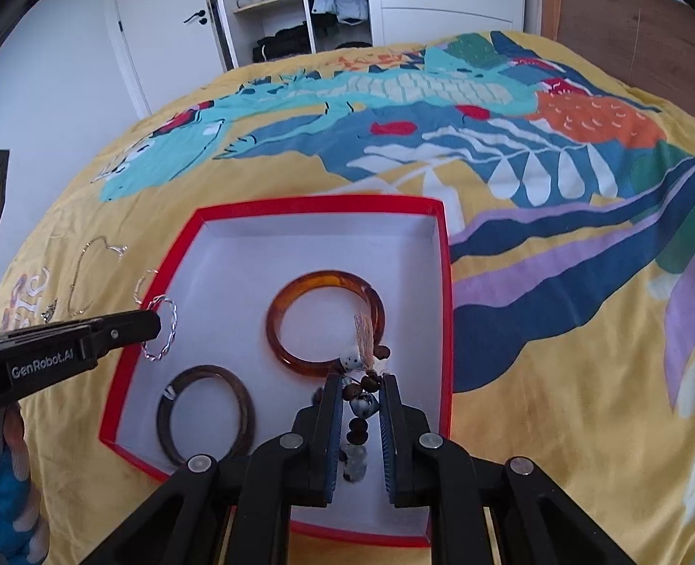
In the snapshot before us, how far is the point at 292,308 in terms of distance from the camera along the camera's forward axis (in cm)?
20.3

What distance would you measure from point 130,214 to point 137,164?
0.25 metres

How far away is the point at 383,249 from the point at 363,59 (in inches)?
31.91

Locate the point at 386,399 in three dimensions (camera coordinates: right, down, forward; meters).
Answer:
(0.014, 0.040, 0.098)

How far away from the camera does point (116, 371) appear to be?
0.502ft

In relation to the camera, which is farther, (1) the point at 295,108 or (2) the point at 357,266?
(1) the point at 295,108

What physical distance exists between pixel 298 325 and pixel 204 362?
0.244 ft

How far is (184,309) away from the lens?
21.9 centimetres

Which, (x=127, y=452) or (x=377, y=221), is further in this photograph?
(x=377, y=221)

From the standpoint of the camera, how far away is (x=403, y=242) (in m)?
0.22

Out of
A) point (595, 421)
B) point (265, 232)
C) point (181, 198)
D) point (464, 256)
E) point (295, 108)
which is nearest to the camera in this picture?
point (595, 421)

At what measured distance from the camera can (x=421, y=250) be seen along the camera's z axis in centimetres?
21.4

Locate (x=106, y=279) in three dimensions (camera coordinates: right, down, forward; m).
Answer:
(-0.283, -0.011, 0.266)

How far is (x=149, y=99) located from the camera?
1614mm

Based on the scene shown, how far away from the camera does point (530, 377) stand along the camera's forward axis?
0.14 m

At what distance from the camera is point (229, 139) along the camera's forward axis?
42.0cm

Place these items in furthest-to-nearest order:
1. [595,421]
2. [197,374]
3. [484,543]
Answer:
[197,374] → [595,421] → [484,543]

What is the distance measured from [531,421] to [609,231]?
202mm

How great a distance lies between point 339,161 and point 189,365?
24.7 centimetres

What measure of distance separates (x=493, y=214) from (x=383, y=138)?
0.19 metres

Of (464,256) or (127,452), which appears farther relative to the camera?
(464,256)

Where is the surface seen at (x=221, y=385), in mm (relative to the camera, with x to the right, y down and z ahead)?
(-84, 66, 177)

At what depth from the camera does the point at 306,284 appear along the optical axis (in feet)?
0.68
